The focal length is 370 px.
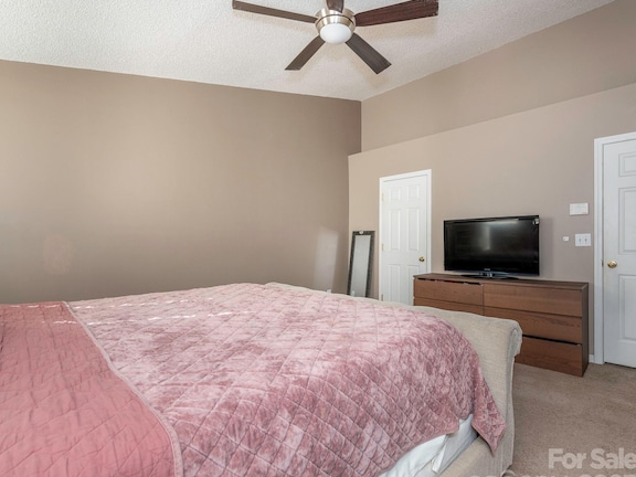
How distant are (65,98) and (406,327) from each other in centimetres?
409

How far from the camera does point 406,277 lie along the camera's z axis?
4.88 m

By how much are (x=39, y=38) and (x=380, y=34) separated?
124 inches

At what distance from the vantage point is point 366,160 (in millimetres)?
5347

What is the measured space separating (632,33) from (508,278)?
2.41 m

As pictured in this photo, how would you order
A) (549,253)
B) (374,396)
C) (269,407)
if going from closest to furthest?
(269,407), (374,396), (549,253)

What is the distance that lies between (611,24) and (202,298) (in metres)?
4.29

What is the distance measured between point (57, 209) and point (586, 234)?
5062 mm

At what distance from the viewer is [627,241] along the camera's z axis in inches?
127

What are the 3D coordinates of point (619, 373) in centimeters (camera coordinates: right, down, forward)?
(248, 111, 308)

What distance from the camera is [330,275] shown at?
212 inches

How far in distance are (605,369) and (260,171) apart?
4.09m

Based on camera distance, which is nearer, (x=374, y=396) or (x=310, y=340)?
(x=374, y=396)

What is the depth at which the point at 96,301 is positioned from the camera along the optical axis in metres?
2.33

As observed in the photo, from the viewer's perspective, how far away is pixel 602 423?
227 centimetres

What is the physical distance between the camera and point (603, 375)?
10.0ft

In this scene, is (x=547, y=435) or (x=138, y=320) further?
(x=547, y=435)

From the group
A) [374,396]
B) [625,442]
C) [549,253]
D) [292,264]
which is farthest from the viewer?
[292,264]

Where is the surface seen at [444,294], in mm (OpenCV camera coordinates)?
(1327, 588, 3929)

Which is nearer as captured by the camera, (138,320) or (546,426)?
(138,320)

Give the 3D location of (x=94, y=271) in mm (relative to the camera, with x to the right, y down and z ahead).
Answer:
(-2339, 341, 3823)

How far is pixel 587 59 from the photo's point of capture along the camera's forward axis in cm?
365

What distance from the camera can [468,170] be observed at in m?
4.25
